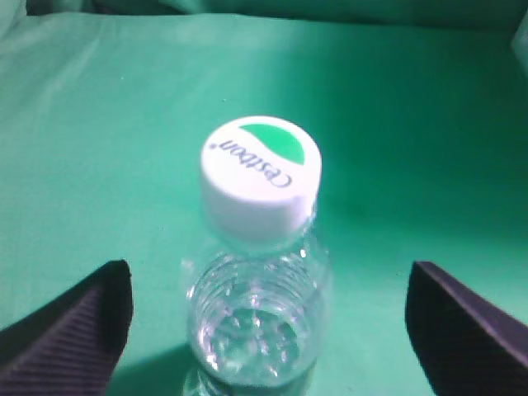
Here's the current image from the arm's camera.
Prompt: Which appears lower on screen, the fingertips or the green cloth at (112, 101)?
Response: the fingertips

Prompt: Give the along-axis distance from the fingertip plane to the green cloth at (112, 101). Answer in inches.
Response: 12.6 in

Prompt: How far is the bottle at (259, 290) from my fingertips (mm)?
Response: 21 mm

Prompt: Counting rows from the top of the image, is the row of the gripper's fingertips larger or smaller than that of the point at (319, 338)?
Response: smaller

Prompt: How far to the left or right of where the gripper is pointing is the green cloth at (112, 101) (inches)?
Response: 6.3 in left

